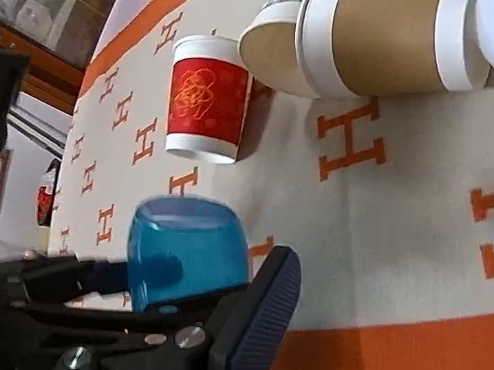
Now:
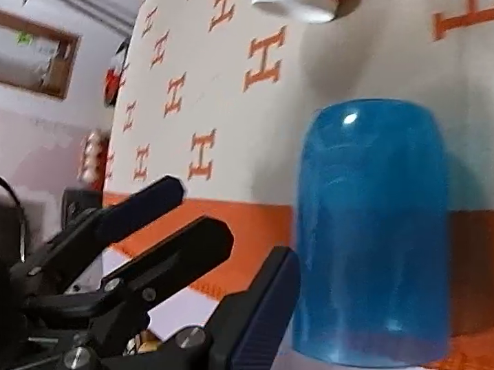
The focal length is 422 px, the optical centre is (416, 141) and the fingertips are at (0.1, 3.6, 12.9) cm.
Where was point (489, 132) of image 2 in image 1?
[370, 259]
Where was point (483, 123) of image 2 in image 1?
[364, 251]
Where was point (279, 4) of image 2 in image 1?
[187, 150]
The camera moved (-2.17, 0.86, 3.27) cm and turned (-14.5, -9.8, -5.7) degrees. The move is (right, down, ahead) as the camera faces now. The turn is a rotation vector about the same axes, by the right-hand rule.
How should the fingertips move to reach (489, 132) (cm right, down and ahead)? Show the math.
In image 1: (370, 259)
Lens distortion: small
With the camera's turn undone = (370, 259) rotated by (14.5, 9.8, 5.7) degrees = (437, 148)
Shift in x = 437 - 489 = -52 px
Pixels from centre = 437 - 416 = 21 px
Depth = (focal length * move right - pixels from centre * move ahead) / shift = (422 * (-2.17) - 21 * 3.27) / (-52) = (-915.74 - 68.67) / (-52) = -984.41 / (-52) = 18.9 cm
Right of the camera = (x - centre x) * depth / focal length = (489 - 416) * 18.9 / 422 = 3.3 cm
Down from the camera = (y - centre y) * depth / focal length = (132 - 141) * 18.9 / 422 = -0.4 cm
From the fingertips = (right, down, depth) - fingertips = (3.3, -0.4, 18.9) - (0.1, 3.6, 12.9) = (3.2, -4.0, 6.0) cm
Between the fingers? no
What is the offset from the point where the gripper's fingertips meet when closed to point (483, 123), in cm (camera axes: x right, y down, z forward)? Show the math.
In image 1: (364, 251)
Lens distortion: small
With the camera's turn undone = (364, 251) rotated by (14.5, 9.8, 5.7) degrees = (432, 139)
Shift in x = 432 - 483 = -51 px
Pixels from centre = 432 - 416 = 16 px
Depth = (focal length * move right - pixels from centre * move ahead) / shift = (422 * (-2.17) - 16 * 3.27) / (-51) = (-915.74 - 52.32) / (-51) = -968.06 / (-51) = 19.0 cm
Right of the camera = (x - centre x) * depth / focal length = (483 - 416) * 19.0 / 422 = 3.0 cm
Down from the camera = (y - centre y) * depth / focal length = (123 - 141) * 19.0 / 422 = -0.8 cm
From the fingertips = (right, down, depth) - fingertips = (3.0, -0.8, 19.0) - (0.1, 3.6, 12.9) = (2.9, -4.4, 6.1) cm
Between the fingers? no
